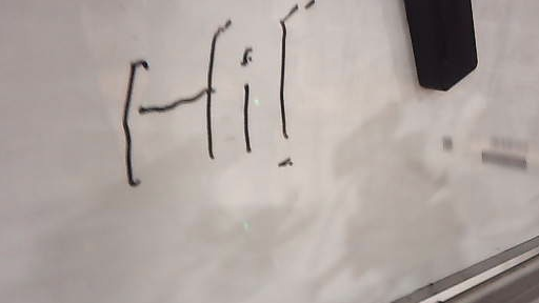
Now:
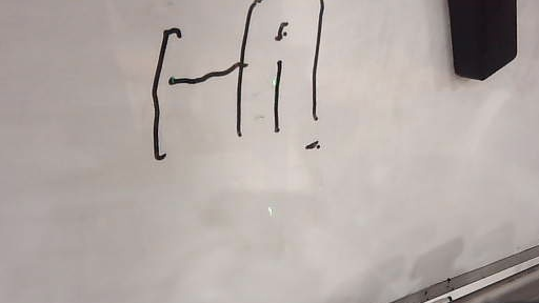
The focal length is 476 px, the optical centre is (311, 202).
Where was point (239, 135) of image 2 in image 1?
[212, 157]
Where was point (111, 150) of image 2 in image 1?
[86, 180]
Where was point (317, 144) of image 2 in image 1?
[289, 161]
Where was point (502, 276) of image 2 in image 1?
[485, 277]
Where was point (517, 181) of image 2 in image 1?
[491, 184]
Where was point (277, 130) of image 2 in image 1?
[249, 151]
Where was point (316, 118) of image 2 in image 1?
[286, 136]
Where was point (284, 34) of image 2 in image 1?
[249, 59]
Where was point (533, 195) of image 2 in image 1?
[508, 196]
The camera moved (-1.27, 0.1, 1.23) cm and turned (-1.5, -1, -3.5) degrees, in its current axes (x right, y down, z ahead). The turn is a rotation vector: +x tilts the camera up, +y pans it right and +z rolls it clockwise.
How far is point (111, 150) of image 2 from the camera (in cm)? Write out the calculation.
Same point in image 1: (86, 180)
Lens distortion: small
Corrected for the turn = (86, 180) rotated by (1.5, 1, 3.5) degrees = (98, 154)
Shift in x = 98 − 111 = -13 px
Pixels from centre = 98 − 311 = -213 px
Depth = (focal length × move right − pixels from centre × move ahead) ÷ shift = (476 × (-1.27) − (-213) × 1.23) ÷ (-13) = (-604.52 − (-261.99)) ÷ (-13) = -342.53 ÷ (-13) = 26.3 cm
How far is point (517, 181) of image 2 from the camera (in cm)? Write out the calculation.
Same point in image 1: (491, 184)
Lens distortion: small
Corrected for the turn = (491, 184) rotated by (1.5, 1, 3.5) degrees = (502, 183)
Shift in x = 502 − 517 = -15 px
Pixels from centre = 502 − 311 = 191 px
Depth = (focal length × move right − pixels from centre × move ahead) ÷ shift = (476 × (-1.27) − 191 × 1.23) ÷ (-15) = (-604.52 − 234.93) ÷ (-15) = -839.45 ÷ (-15) = 56.0 cm
